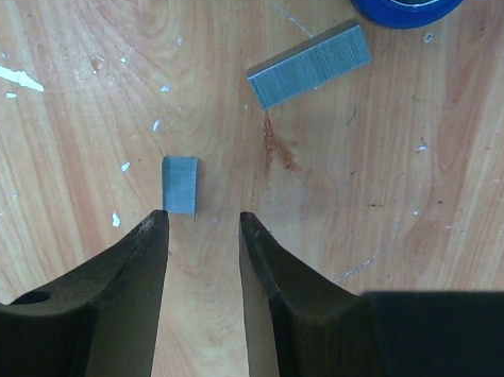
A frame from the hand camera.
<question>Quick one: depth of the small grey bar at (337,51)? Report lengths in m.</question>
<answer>0.124 m</answer>
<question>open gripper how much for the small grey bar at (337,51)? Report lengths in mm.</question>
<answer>14 mm</answer>
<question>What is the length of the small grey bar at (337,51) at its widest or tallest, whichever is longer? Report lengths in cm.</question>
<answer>3.6 cm</answer>
